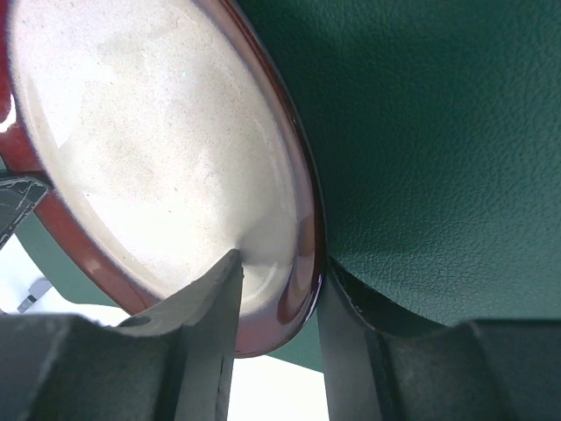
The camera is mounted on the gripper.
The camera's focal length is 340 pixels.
The distance from the camera to the spot at [529, 253] is 10.8 cm.
The image puts the spot at [102, 247] at a depth of 22.8 cm.
Seen from the camera, the spot at [499, 39] lies at a depth of 8.5 cm.
The camera is separated from the spot at [396, 242] by 12.9 cm.
